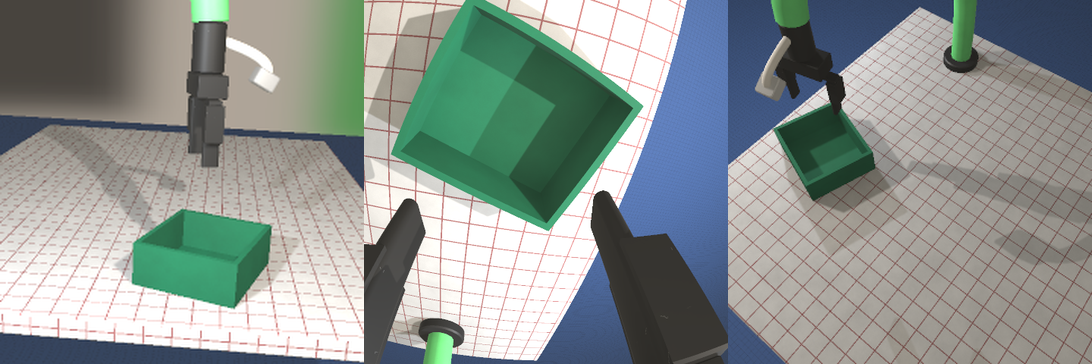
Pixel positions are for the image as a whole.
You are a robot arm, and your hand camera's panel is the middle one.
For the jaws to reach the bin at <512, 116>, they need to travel 0.0 inches to the right, 0.2 inches up and 6.6 inches forward.
